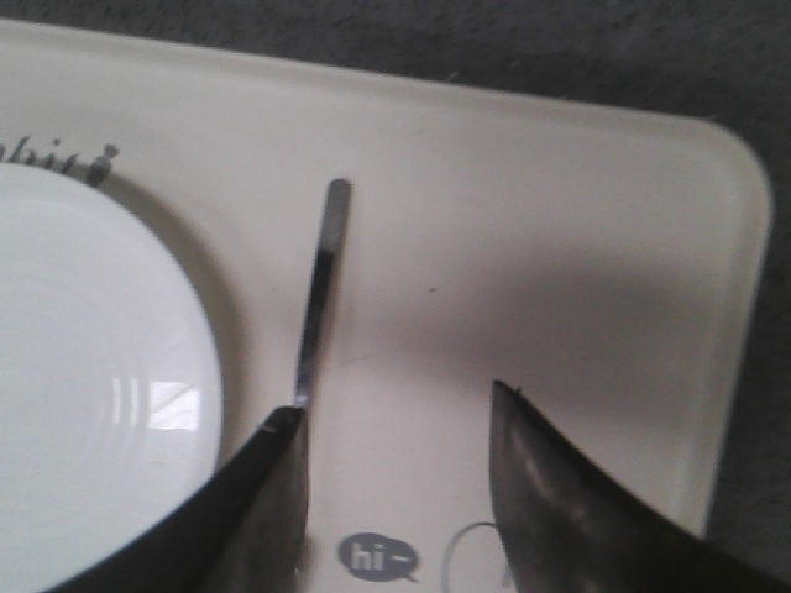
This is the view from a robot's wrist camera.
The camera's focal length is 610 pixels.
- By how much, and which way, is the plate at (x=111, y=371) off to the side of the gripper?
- 11.3cm to the left
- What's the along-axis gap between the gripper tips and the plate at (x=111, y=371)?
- about 11.2cm
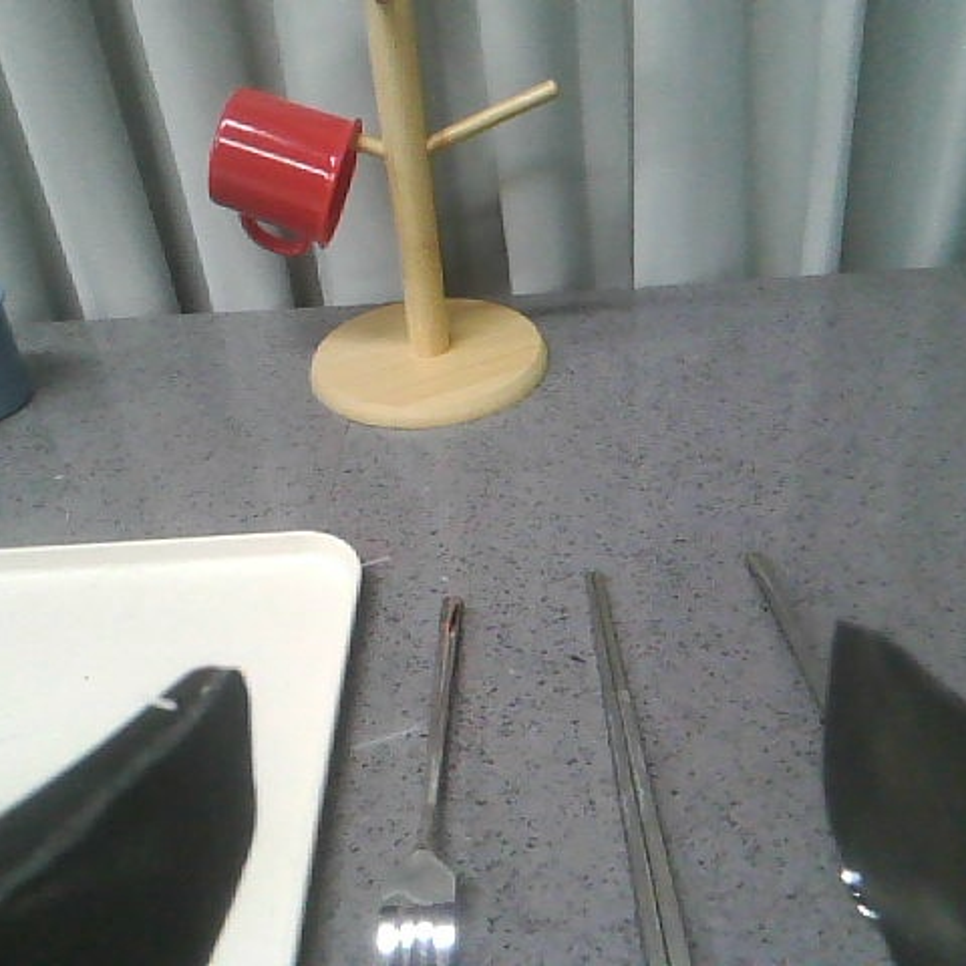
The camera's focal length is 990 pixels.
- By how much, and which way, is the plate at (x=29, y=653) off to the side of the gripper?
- 22.1cm to the left
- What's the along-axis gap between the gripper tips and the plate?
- about 27.9cm
